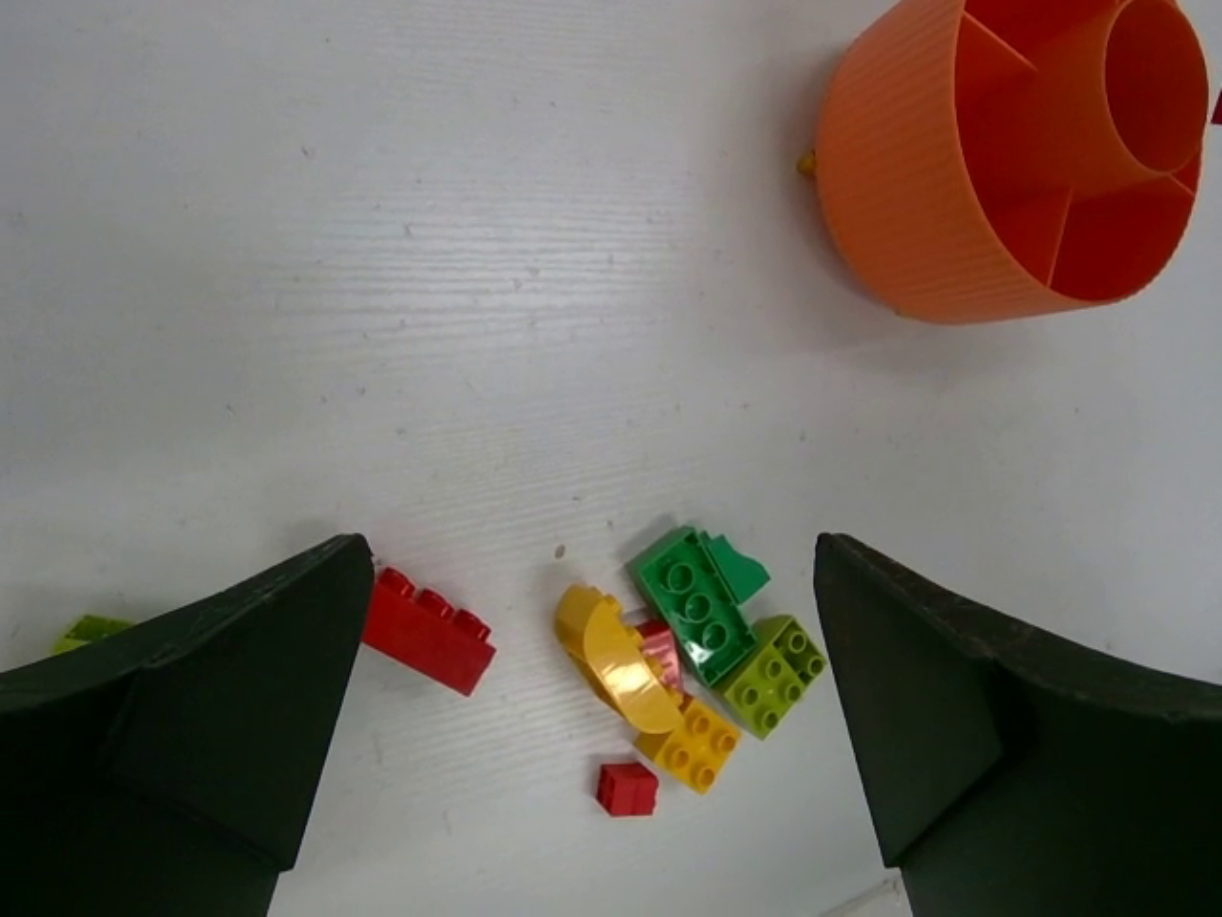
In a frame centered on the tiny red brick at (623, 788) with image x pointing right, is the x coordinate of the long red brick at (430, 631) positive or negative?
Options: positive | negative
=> negative
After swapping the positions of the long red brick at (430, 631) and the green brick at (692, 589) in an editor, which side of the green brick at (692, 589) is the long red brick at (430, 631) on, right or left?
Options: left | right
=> right
